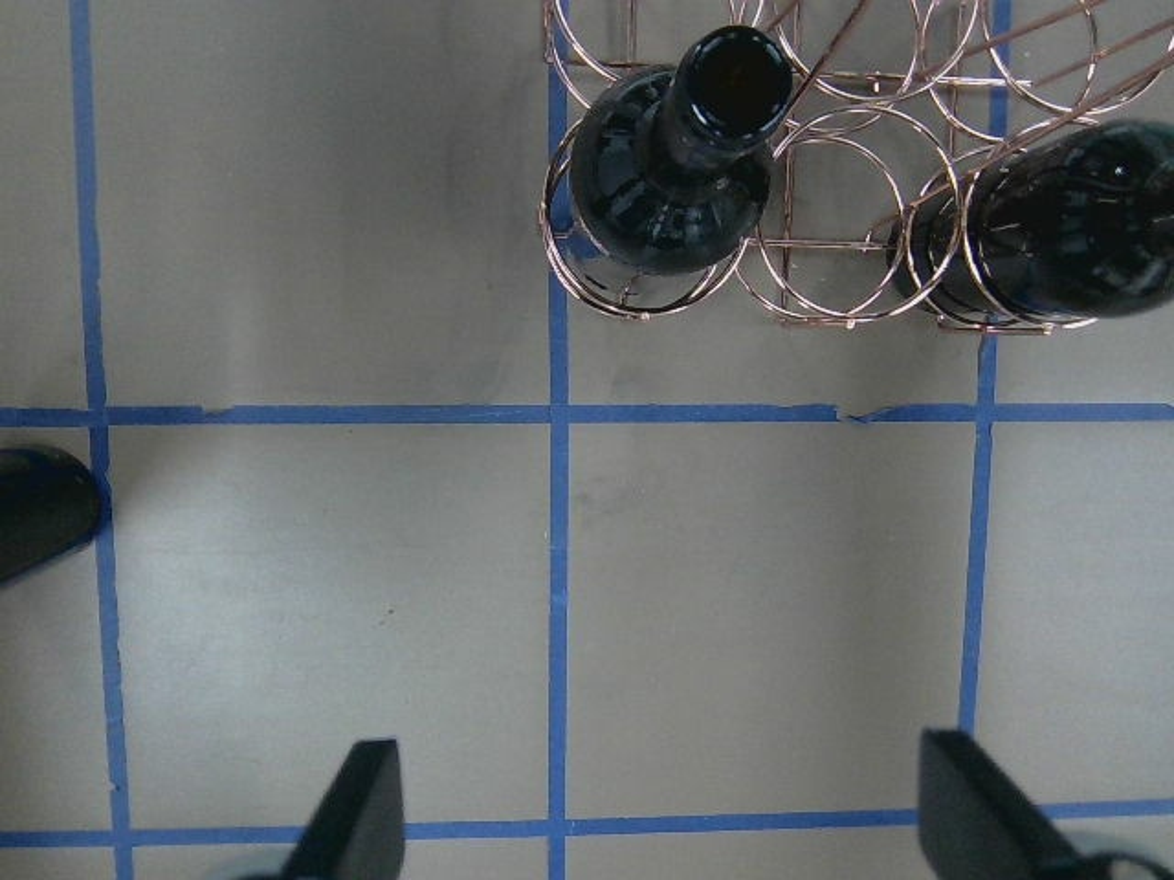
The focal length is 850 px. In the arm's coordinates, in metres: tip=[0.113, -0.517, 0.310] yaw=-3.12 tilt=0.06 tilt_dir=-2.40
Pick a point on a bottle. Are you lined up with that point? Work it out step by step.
Bottle: pixel (670, 156)
Going straight down, the gripper lands at: (590, 516)
Offset right in the image ≈ 0.018 m
Offset up in the image ≈ 0.137 m
Image right, in the arm's axes = (cos(yaw), sin(yaw)) = (cos(-3.12), sin(-3.12)) = (-1.000, -0.022)
Image up, in the arm's axes = (-sin(yaw), cos(yaw)) = (0.022, -1.000)
Move = offset right × image right + offset up × image up = 0.018 × (-1.000, -0.022) + 0.137 × (0.022, -1.000) = (-0.015, -0.137) m
Goal = tip + move = (0.113, -0.517) + (-0.015, -0.137) = (0.098, -0.654) m
Length of the move = √((-0.015)² + (-0.137)²) = 0.138 m
Lined up (within 0.02 m)? 0.138 ≥ 0.02, so no
